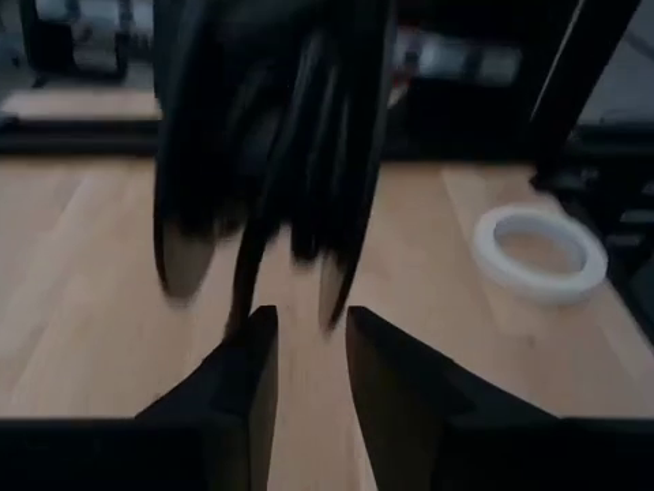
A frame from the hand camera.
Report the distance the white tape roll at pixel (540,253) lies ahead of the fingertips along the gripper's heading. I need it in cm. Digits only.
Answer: 31.4
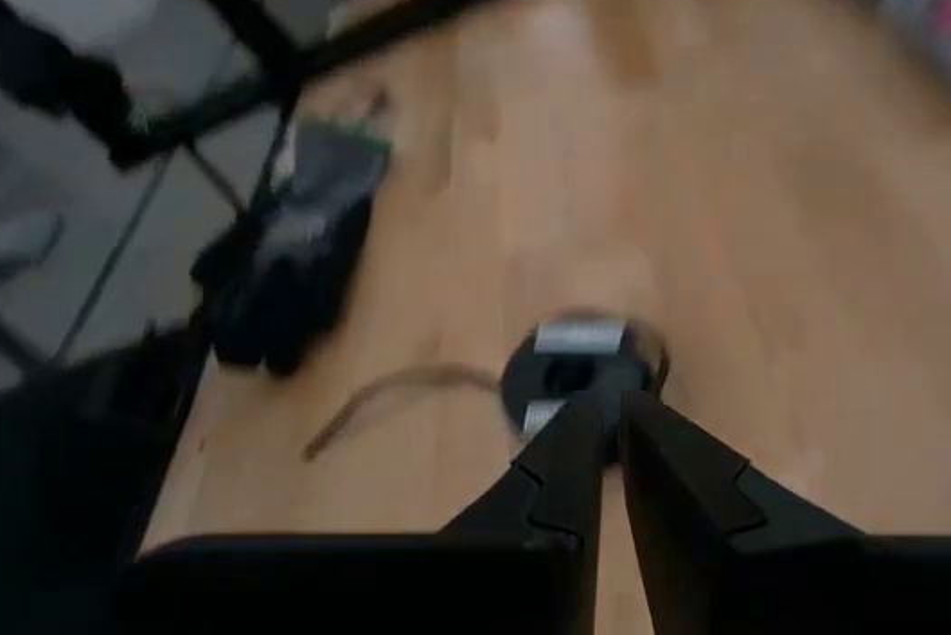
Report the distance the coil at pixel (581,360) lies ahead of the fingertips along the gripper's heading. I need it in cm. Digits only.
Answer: 14.1
